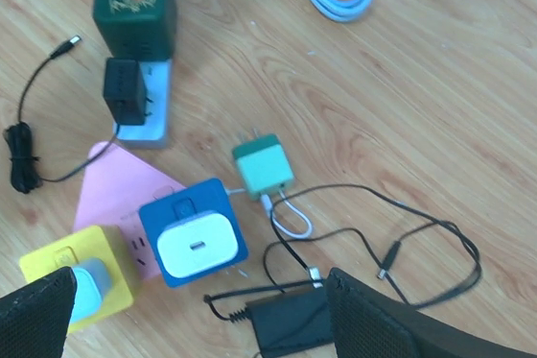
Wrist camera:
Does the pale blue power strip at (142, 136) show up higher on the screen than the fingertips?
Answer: yes
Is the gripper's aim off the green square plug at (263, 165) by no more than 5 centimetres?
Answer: no
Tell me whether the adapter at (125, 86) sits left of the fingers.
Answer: yes
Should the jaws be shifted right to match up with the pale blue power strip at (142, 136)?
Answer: no
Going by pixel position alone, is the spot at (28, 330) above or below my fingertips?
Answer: below
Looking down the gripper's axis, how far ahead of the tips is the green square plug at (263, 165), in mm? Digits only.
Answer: 178
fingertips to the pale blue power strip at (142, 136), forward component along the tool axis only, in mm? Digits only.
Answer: 205
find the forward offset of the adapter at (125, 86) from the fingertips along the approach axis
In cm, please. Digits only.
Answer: 19.8
